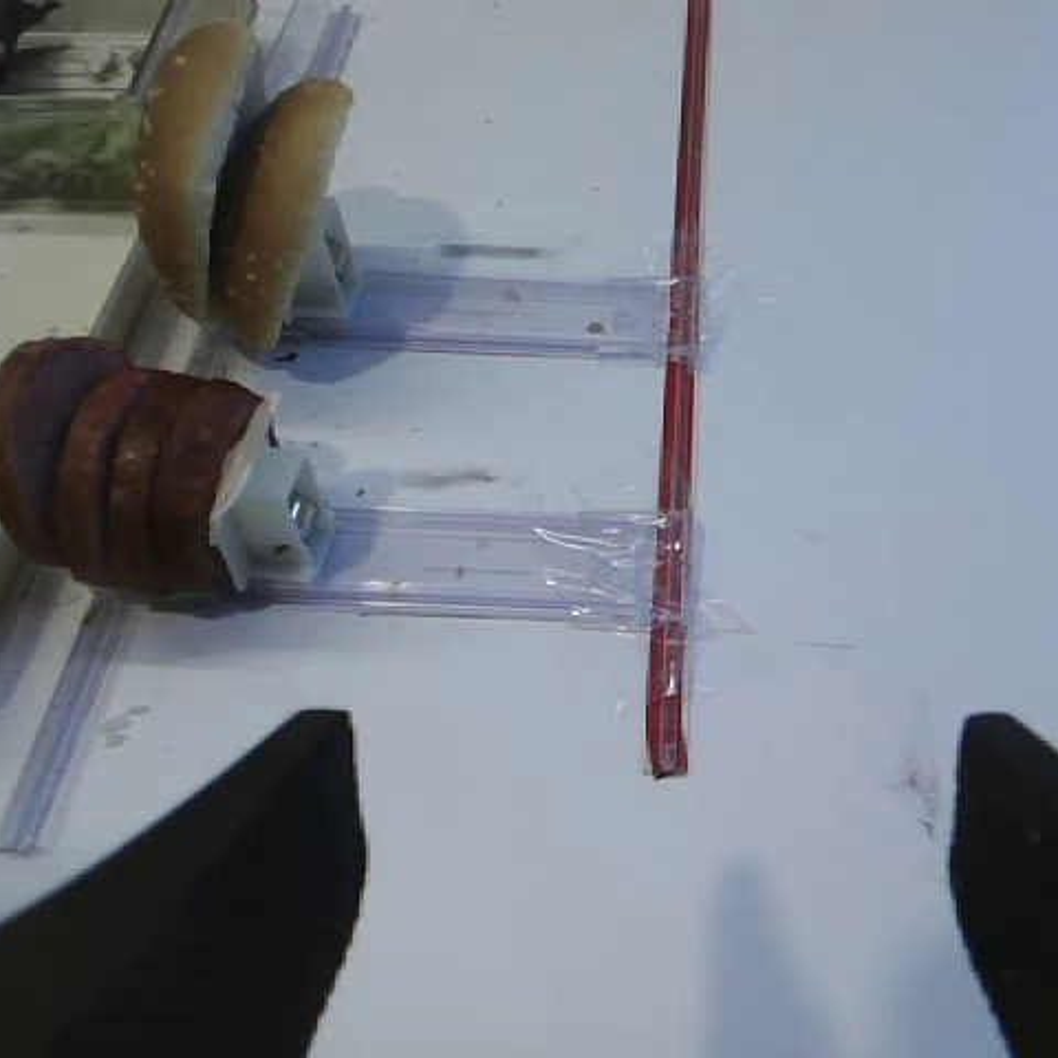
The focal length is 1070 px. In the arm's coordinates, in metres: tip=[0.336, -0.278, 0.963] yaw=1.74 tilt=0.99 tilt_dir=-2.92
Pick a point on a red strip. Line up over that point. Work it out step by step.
Red strip: pixel (679, 386)
Spot straight below the gripper: (697, 1044)
Error right in the picture ≈ -0.003 m
Error up in the picture ≈ 0.209 m
Picture right, in the arm's axes = (cos(yaw), sin(yaw)) = (cos(1.74), sin(1.74)) = (-0.168, 0.986)
Picture up, in the arm's axes = (-sin(yaw), cos(yaw)) = (-0.986, -0.168)
Move = error right · picture right + error up · picture up = -0.003 · (-0.168, 0.986) + 0.209 · (-0.986, -0.168) = (-0.206, -0.038) m
New position = tip + move = (0.336, -0.278) + (-0.206, -0.038) = (0.130, -0.316) m
Distance to move = √((-0.206)² + (-0.038)²) = 0.209 m
Lined up before the move (within 0.02 m)? 0.209 ≥ 0.02, so no
